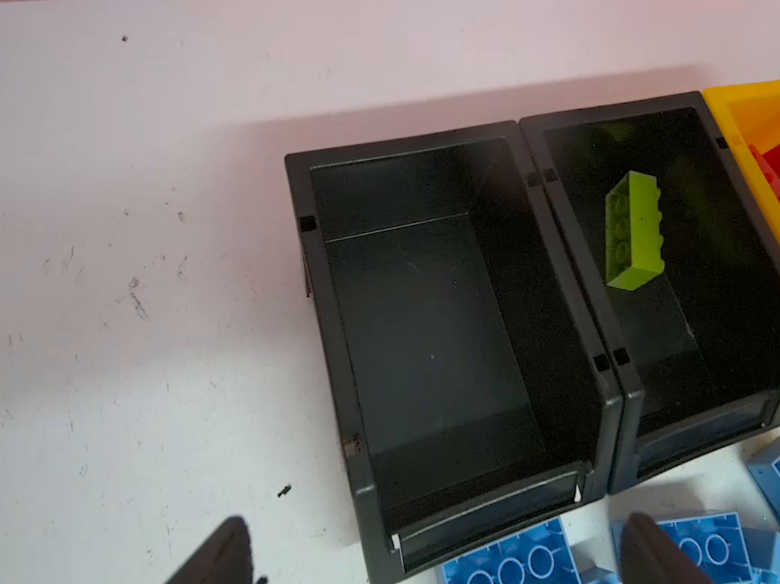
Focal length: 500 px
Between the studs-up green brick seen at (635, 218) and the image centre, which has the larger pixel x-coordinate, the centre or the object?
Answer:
the object
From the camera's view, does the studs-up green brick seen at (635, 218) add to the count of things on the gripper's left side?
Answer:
no
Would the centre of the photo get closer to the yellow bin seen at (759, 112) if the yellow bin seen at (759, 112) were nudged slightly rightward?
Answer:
no
